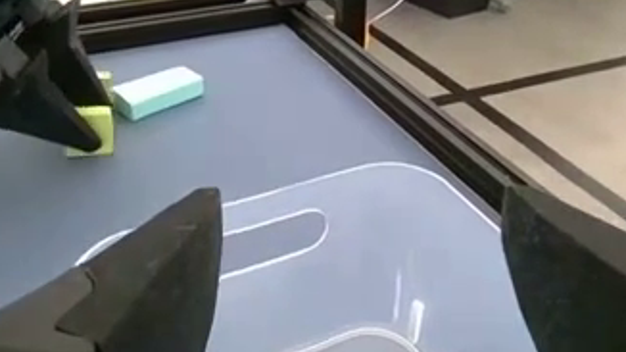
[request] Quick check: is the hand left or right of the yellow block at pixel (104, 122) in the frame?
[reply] Right.
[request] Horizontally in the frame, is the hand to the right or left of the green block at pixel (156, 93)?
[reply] Right.
